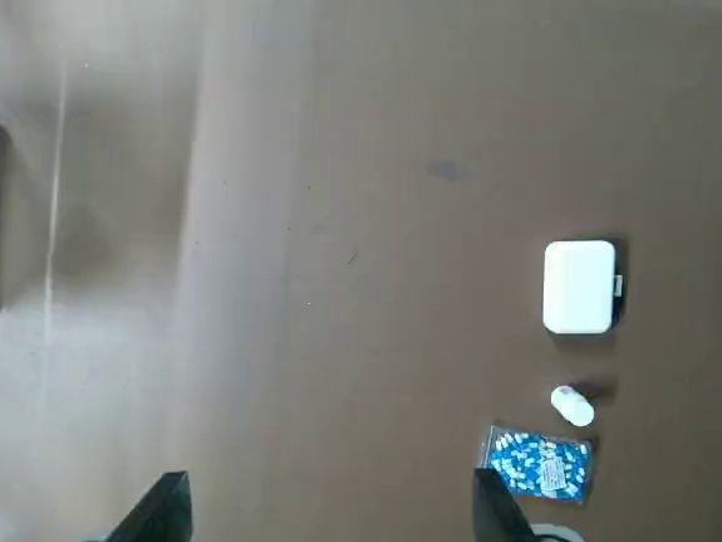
The camera's distance to the small white box comes out to 55.8 centimeters.
The span of the small white box from edge to edge is 7.7 centimeters.
Along its longest axis, the small white box measures 10.8 centimeters.
